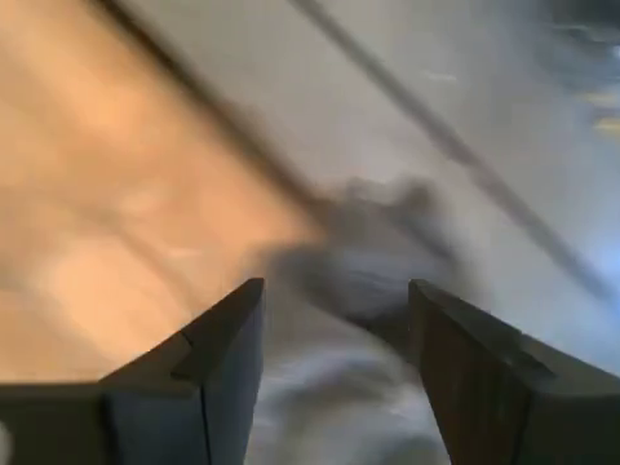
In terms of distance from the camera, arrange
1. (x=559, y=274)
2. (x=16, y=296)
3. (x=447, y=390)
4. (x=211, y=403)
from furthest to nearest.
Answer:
1. (x=559, y=274)
2. (x=16, y=296)
3. (x=447, y=390)
4. (x=211, y=403)

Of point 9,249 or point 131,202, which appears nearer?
point 9,249

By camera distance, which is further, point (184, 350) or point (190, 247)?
point (190, 247)

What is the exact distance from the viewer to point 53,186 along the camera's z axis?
1.232ft

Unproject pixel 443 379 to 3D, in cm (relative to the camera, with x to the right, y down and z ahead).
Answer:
(2.8, 3.1, 9.0)

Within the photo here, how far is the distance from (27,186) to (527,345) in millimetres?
417

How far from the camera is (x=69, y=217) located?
37.2 cm

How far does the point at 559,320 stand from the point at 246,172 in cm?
47.5

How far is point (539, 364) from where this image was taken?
0.064 meters

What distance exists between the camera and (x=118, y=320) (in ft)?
1.177

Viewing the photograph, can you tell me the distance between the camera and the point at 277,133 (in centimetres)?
53.7

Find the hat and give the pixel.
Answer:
[376, 260]

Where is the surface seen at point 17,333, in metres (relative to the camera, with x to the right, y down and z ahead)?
(-0.233, 0.081, 0.328)

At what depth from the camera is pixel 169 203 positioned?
41.1 cm

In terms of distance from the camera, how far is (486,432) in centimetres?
7.4

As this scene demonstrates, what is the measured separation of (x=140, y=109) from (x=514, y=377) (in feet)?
1.472

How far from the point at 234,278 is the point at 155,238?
0.273 ft

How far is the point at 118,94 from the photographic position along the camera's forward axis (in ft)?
1.407
